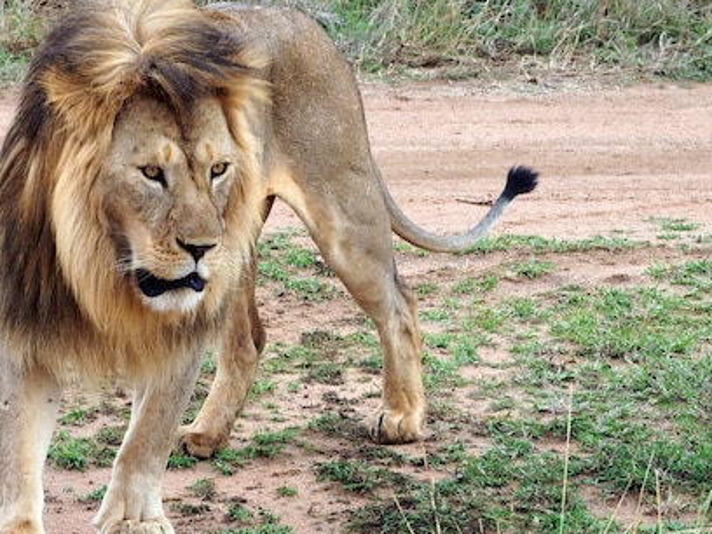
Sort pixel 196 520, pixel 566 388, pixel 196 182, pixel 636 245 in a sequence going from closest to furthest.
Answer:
pixel 196 182 → pixel 196 520 → pixel 566 388 → pixel 636 245

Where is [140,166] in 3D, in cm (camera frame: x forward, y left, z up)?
(623, 42, 19)

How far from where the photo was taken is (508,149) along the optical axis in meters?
14.8

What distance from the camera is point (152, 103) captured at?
6325 millimetres

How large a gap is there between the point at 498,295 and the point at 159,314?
14.4 feet

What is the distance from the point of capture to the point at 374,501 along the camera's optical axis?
7696mm

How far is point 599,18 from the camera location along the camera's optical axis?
1804 cm

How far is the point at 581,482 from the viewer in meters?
7.83

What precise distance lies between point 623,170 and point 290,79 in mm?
6310

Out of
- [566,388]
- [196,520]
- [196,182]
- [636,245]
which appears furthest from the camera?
[636,245]

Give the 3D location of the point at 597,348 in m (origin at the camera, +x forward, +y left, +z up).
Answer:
(9.71, -0.73, -0.24)

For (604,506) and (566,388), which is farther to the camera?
(566,388)

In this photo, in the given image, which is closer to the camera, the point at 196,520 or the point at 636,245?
the point at 196,520

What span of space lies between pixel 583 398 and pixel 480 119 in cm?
687

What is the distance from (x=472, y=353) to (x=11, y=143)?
3370 millimetres

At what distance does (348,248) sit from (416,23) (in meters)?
9.23

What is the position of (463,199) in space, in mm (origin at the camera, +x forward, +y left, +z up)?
(13141, -438, 274)

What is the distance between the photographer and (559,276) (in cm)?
1113

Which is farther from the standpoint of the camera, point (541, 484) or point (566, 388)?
point (566, 388)

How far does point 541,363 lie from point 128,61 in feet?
11.1

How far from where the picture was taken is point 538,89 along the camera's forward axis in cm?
1688

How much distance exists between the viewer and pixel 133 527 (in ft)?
22.5

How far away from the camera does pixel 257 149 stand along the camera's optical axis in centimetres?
695
